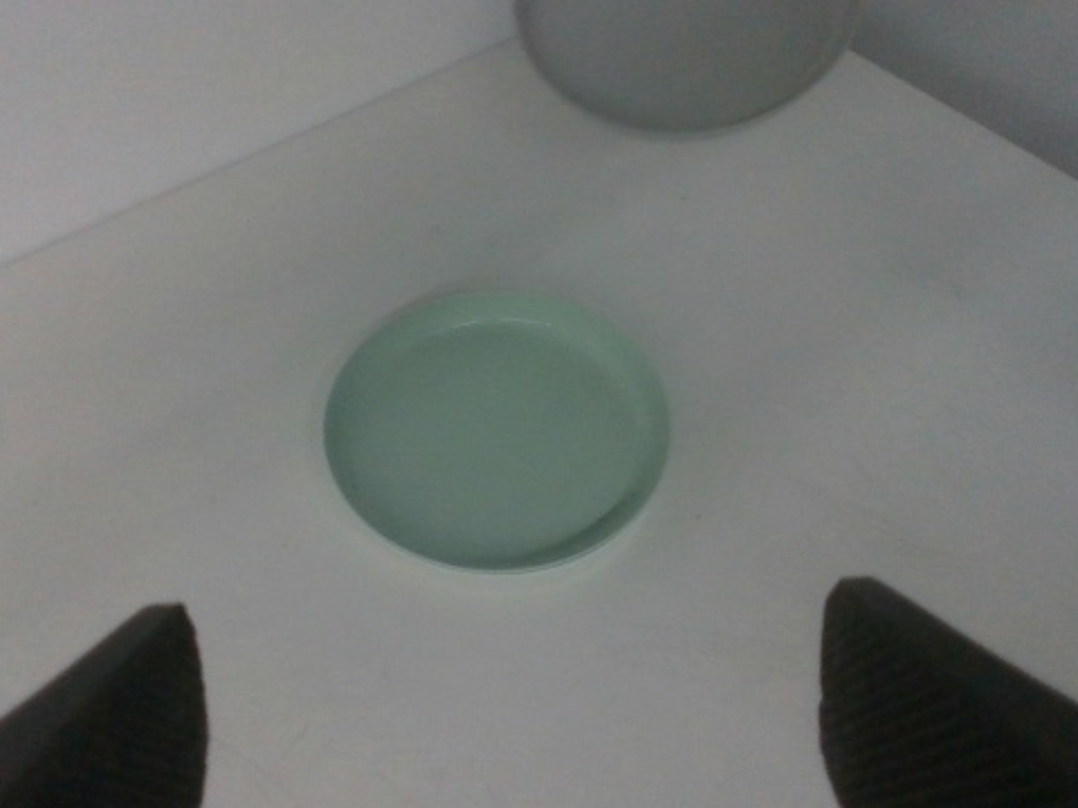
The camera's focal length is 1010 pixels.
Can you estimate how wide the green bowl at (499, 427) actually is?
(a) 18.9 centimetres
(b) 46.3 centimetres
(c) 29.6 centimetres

a

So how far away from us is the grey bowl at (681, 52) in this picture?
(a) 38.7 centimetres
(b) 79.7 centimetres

b

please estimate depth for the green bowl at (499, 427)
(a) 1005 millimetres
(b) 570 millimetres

b

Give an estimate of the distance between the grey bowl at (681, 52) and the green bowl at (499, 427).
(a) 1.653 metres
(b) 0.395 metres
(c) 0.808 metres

b

